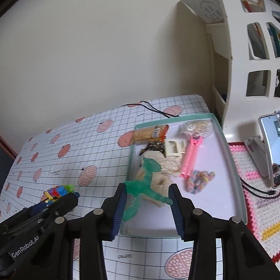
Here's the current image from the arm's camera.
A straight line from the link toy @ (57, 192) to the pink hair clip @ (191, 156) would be 10.0 inches long.
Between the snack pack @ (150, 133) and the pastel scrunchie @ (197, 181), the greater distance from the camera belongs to the snack pack.
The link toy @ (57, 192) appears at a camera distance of 5.2 inches.
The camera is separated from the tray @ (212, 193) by 8.6 inches.
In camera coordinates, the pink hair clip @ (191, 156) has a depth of 10.6 inches.
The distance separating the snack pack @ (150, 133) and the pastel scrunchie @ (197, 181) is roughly 5.8 inches.
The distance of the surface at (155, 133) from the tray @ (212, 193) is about 7.0 inches.
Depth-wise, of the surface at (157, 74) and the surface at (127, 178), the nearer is the surface at (127, 178).
